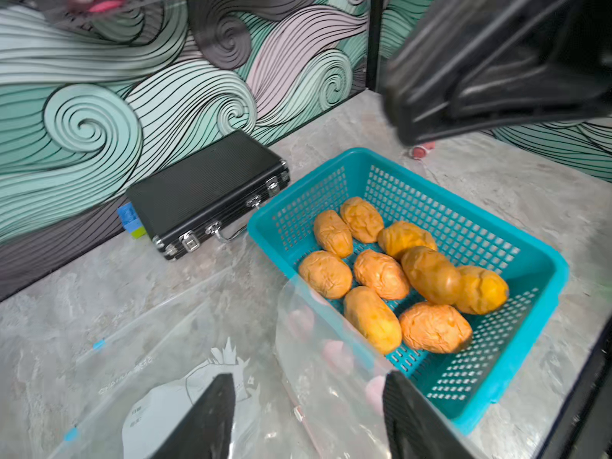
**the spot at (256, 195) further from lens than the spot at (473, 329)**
yes

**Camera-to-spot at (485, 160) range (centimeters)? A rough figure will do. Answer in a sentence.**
The spot at (485, 160) lies at roughly 58cm from the camera.

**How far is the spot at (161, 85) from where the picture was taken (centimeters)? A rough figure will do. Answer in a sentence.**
Seen from the camera, the spot at (161, 85) lies at a depth of 52cm.

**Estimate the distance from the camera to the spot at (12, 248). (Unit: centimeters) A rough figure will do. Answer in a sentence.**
Along the camera's viewing axis, the spot at (12, 248) is 50cm out.

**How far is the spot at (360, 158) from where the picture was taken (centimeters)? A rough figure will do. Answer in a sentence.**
In camera coordinates, the spot at (360, 158) has a depth of 48cm.

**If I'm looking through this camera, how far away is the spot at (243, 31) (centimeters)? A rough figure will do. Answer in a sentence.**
From where the picture was taken, the spot at (243, 31) is about 57cm away.

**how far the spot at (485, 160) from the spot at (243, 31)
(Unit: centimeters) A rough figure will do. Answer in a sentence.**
The distance of the spot at (485, 160) from the spot at (243, 31) is about 60cm.

